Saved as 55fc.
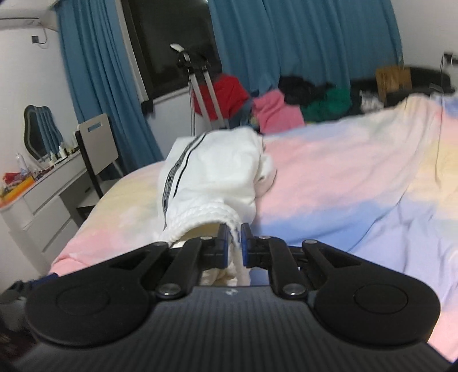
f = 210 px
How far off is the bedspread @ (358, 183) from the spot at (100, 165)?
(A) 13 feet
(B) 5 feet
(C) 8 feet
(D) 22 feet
(B) 5 feet
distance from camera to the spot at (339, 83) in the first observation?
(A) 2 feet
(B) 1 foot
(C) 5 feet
(C) 5 feet
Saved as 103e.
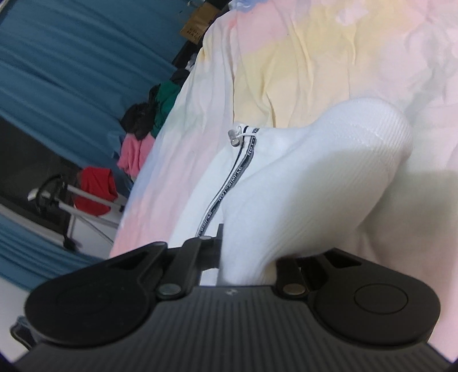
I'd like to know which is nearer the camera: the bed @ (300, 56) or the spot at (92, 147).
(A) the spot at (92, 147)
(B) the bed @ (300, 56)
(B) the bed @ (300, 56)
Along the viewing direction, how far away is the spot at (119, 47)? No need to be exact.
4 feet
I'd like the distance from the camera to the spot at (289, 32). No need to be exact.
1 foot
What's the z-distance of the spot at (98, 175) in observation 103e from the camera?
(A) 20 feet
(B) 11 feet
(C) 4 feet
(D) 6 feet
(C) 4 feet
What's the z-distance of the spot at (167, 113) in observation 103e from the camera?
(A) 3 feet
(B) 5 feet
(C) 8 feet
(A) 3 feet
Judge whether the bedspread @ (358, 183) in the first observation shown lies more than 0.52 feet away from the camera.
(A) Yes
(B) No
(A) Yes
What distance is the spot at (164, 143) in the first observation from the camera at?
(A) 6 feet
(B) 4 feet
(A) 6 feet
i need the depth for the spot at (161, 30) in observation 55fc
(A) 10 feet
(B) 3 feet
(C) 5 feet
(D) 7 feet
(C) 5 feet
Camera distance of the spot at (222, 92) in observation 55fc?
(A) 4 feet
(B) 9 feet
(A) 4 feet
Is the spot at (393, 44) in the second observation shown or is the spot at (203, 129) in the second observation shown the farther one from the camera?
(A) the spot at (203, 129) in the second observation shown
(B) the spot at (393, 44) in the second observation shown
(A) the spot at (203, 129) in the second observation shown
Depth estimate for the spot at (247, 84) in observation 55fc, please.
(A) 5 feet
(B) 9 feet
(A) 5 feet
